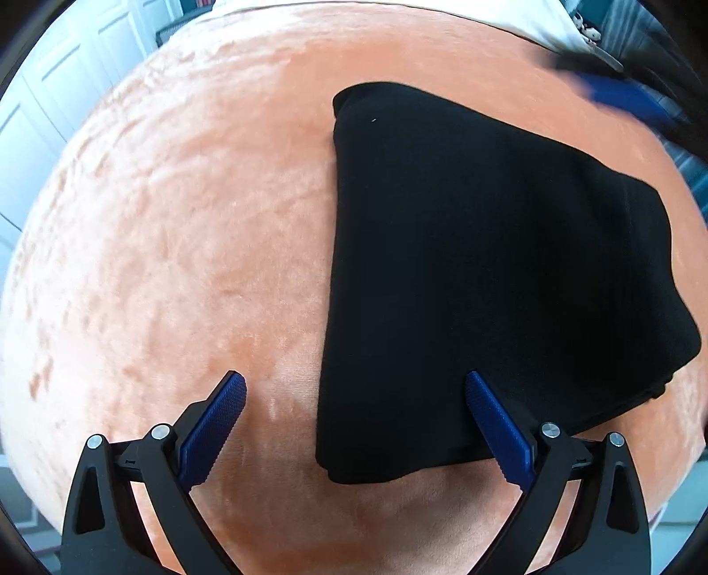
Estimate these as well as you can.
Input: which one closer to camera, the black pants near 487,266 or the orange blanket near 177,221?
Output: The black pants
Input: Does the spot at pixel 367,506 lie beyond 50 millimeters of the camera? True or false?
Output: True
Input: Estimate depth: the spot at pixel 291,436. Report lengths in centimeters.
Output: ~12.2 centimeters
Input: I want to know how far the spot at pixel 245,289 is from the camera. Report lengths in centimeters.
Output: ~14.8 centimeters
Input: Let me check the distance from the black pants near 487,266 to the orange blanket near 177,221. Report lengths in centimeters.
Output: ~20.4 centimeters
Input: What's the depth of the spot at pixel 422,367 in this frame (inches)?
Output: ~4.6 inches
